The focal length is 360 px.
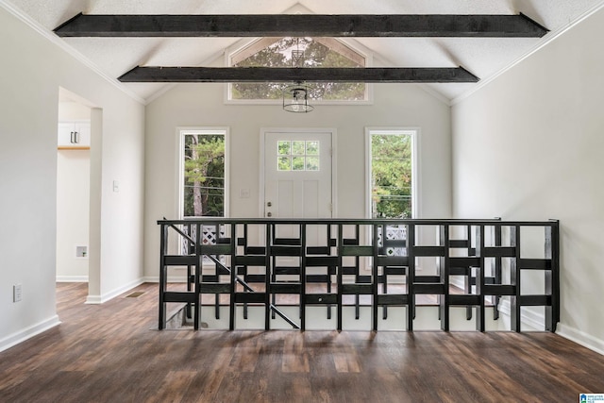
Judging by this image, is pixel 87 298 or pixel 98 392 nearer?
pixel 98 392

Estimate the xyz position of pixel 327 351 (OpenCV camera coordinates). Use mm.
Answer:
(180, 1038, 2502)

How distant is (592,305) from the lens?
8.61 feet

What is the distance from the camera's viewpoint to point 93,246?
12.8 ft

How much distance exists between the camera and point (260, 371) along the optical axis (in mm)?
2189

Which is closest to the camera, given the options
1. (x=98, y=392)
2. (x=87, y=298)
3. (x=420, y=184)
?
(x=98, y=392)

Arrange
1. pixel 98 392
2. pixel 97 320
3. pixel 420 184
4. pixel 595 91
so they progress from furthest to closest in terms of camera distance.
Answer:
pixel 420 184 > pixel 97 320 > pixel 595 91 > pixel 98 392

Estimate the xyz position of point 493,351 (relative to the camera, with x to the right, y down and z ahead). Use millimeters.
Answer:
(1327, 1042, 2512)

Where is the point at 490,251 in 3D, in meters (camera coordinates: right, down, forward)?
(1.56, 0.41, 3.00)

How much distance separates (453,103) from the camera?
503 centimetres

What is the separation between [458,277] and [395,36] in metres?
3.28

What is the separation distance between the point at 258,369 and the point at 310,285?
2.63m

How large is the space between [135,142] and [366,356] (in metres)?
3.98

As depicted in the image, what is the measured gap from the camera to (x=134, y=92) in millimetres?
4656

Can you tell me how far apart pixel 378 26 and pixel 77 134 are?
13.7ft

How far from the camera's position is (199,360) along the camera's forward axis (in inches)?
92.5

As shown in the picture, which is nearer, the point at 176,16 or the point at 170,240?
the point at 176,16

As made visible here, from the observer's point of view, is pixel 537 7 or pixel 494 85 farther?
pixel 494 85

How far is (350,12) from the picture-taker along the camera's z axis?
14.5ft

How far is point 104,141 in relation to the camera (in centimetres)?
398

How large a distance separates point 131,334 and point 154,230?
2.40 m

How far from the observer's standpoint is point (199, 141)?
204 inches

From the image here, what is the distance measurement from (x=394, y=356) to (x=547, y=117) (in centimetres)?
236
